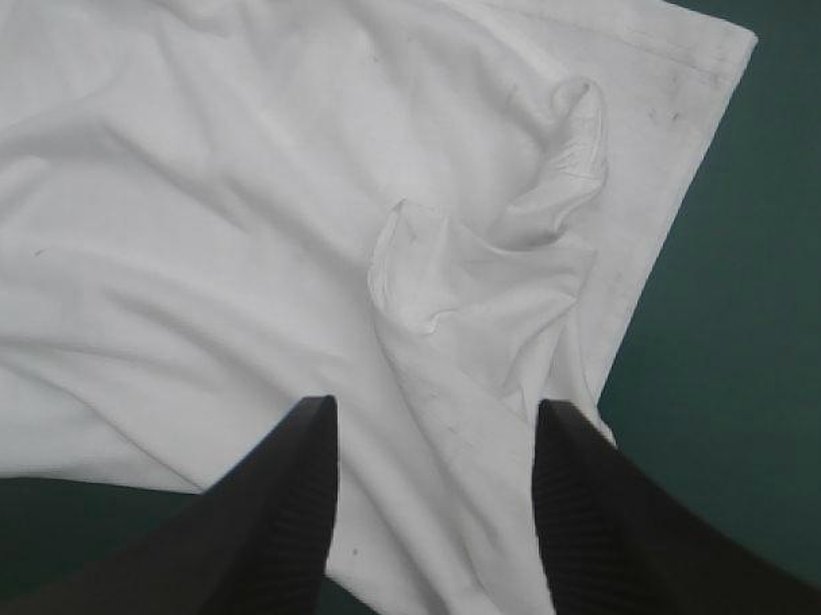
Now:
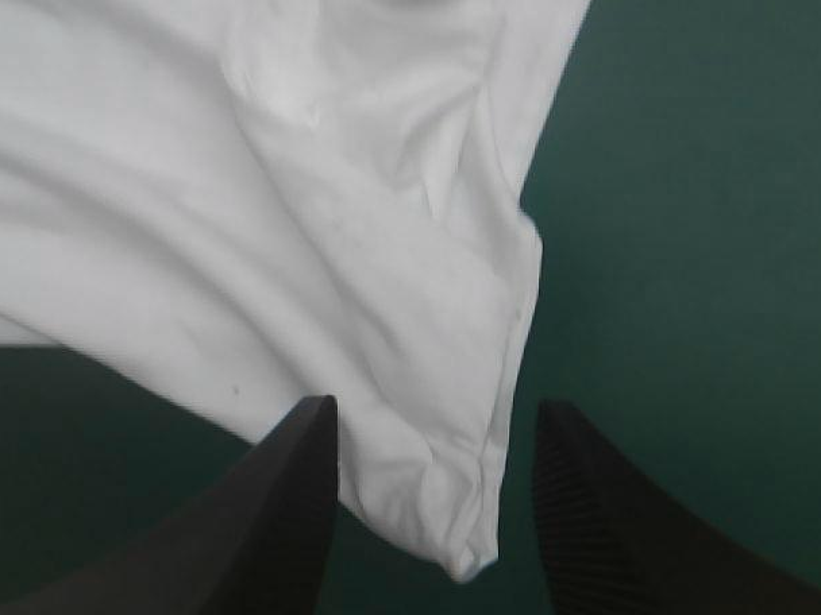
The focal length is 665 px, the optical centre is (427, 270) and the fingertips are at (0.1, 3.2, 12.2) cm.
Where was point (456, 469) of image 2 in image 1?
out of view
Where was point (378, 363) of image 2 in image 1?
[478, 554]
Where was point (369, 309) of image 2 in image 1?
[475, 507]
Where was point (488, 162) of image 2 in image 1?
[573, 370]
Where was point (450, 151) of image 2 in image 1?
[543, 361]
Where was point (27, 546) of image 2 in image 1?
out of view
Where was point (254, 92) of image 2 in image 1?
[390, 304]
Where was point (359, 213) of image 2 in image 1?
[472, 420]
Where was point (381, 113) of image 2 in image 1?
[490, 329]
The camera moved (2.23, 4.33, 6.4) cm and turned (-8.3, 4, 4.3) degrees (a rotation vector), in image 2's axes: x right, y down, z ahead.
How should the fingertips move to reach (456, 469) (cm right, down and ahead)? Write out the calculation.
In image 1: out of view, so can't triangulate
Estimated depth ≈ 24.8 cm
Right of the camera = (x − centre x) × depth ÷ focal length = (456 − 427) × 24.8 ÷ 665 = 1.1 cm
Down from the camera = (y − centre y) × depth ÷ focal length = (469 − 270) × 24.8 ÷ 665 = 7.4 cm
Offset = (right, down, depth) − fingertips = (1.1, 7.4, 24.8) − (0.1, 3.2, 12.2) = (1.0, 4.2, 12.6) cm
Between the fingers? no
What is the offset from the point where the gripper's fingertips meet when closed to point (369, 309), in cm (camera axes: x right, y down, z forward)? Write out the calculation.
In image 1: (475, 507)
Lens distortion: small
With the camera's turn undone = (475, 507) rotated by (8.3, -4, -4.3) degrees = (441, 400)
Parallax in y = 400 − 309 = 91 px
Pixels from centre = 400 − 270 = 130 px
Depth = (focal length × move down − pixels from centre × move ahead) ÷ parallax = (665 × 4.33 − 130 × 6.4) ÷ 91 = (2879.45 − 832) ÷ 91 = 2047.45 ÷ 91 = 22.5 cm
Right of the camera = (x − centre x) × depth ÷ focal length = (369 − 427) × 22.5 ÷ 665 = -2.0 cm
Down from the camera = (y − centre y) × depth ÷ focal length = (309 − 270) × 22.5 ÷ 665 = 1.3 cm
Offset = (right, down, depth) − fingertips = (-2.0, 1.3, 22.5) − (0.1, 3.2, 12.2) = (-2.1, -1.9, 10.3) cm
Between the fingers? no
